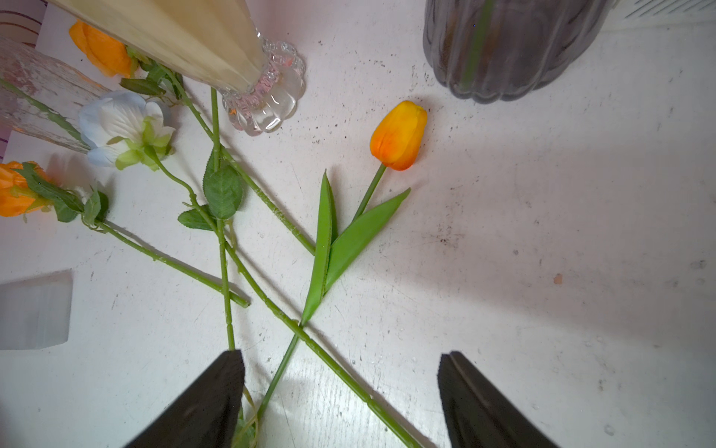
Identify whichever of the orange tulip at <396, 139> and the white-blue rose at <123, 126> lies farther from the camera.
Looking at the orange tulip at <396, 139> and the white-blue rose at <123, 126>, the one further back is the white-blue rose.
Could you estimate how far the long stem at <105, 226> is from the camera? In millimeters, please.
From the viewpoint of this photo, the long stem at <105, 226> is 308 mm away.
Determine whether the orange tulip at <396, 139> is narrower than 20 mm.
No.
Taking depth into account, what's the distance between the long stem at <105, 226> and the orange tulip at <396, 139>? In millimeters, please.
A string stretched from the long stem at <105, 226> to the orange tulip at <396, 139> would measure 362 mm.
